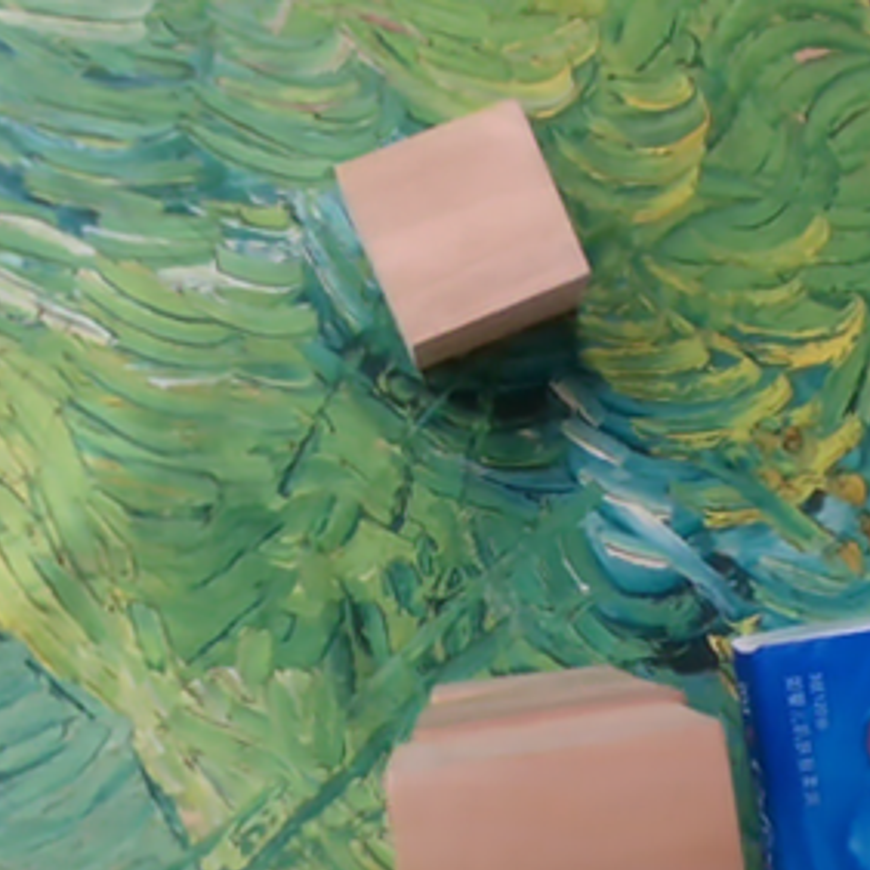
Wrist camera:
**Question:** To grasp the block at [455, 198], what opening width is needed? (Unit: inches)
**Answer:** Measured across, the block at [455, 198] comes to 2.4 in.

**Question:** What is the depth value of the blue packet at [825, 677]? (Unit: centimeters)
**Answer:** From the viewpoint of this photo, the blue packet at [825, 677] is 44.1 cm away.

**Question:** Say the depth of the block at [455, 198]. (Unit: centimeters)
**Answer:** From the viewpoint of this photo, the block at [455, 198] is 42.4 cm away.

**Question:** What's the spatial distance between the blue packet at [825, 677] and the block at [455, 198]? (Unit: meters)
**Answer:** From the blue packet at [825, 677] to the block at [455, 198] it is 0.188 m.

